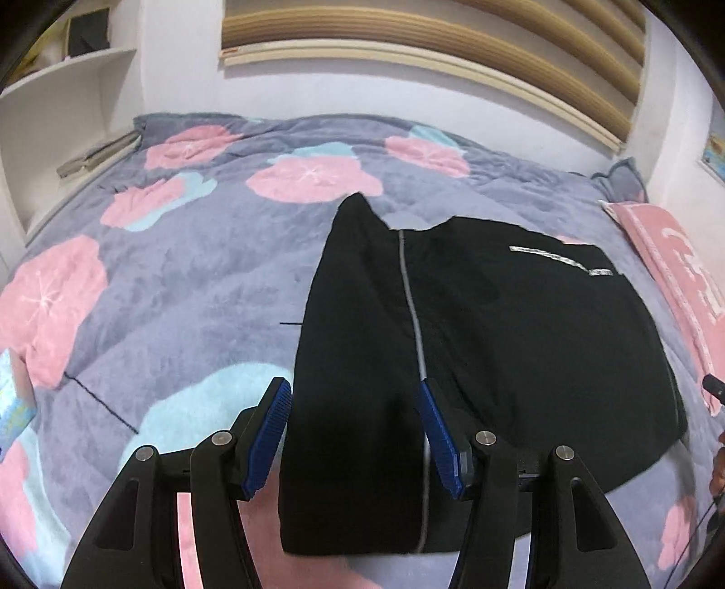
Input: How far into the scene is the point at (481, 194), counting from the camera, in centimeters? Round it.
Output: 53 cm from the camera.
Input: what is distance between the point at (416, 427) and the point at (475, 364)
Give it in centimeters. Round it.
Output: I get 6 cm.
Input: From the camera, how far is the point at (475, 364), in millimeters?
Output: That's 170 mm.
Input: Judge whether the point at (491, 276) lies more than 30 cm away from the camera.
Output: No.
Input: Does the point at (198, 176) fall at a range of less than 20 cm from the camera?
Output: No.
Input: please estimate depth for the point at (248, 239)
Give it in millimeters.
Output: About 338 mm.
